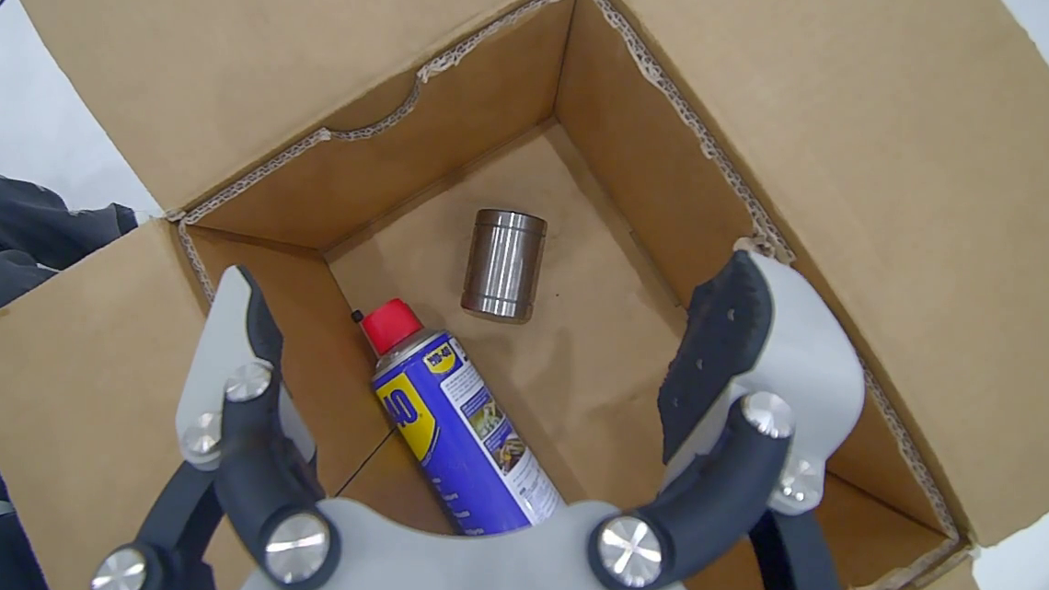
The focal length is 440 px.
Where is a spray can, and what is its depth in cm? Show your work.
Position in the image: (480, 467)
Endpoints: (408, 444), (488, 391)
Size in the image = √((488 - 408)² + (444 - 391)²) = 96 px
Physical size ≈ 5.8 cm
Depth = focal length · physical size / size in the image = 440 · 5.8 / 96 = 26.6 cm
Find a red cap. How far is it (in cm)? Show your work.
Position in the image: (390, 322)
Endpoints: (369, 338), (411, 310)
Size in the image = √((411 - 369)² + (338 - 310)²) = 50 px
Physical size ≈ 3.3 cm
Depth = focal length · physical size / size in the image = 440 · 3.3 / 50 = 29.0 cm
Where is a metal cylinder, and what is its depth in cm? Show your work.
Position in the image: (509, 241)
Endpoints: (494, 318), (513, 211)
Size in the image = √((513 - 494)² + (318 - 211)²) = 109 px
Physical size ≈ 7.0 cm
Depth = focal length · physical size / size in the image = 440 · 7.0 / 109 = 28.3 cm
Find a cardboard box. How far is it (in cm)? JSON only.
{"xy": [349, 31], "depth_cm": 19.9}
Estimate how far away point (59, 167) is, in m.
1.05
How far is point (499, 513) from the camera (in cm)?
26.1
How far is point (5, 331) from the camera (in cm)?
19.1
